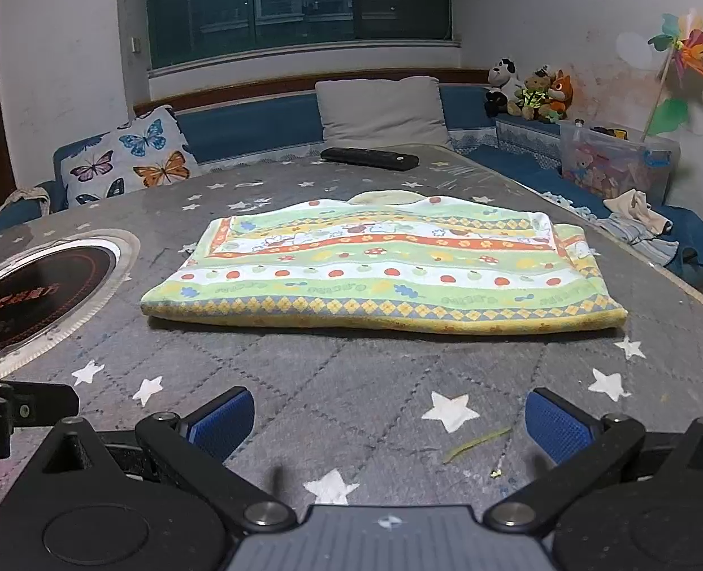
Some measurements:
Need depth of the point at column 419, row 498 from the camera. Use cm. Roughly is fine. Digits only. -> 15
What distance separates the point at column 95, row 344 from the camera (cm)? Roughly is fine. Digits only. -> 26
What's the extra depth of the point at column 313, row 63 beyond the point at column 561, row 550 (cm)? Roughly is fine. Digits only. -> 230
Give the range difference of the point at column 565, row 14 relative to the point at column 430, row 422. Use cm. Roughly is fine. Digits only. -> 128
